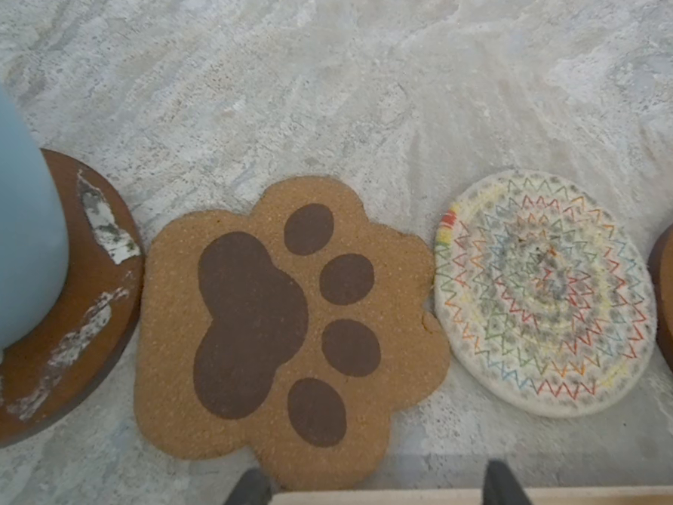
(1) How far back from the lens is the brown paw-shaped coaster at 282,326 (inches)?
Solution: Somewhere near 8.1 in.
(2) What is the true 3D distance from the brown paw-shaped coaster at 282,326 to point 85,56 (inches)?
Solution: About 6.3 in.
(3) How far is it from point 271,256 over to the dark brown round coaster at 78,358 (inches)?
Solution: Best guess: 3.0 in.
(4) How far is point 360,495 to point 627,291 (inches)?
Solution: It's about 5.7 in.
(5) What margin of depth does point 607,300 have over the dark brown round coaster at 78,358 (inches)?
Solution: It's 1.3 in farther away.
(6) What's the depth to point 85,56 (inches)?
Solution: It's about 9.8 in away.
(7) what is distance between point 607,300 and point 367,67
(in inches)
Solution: About 6.3 in.
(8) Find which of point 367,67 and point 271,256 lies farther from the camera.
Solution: point 367,67
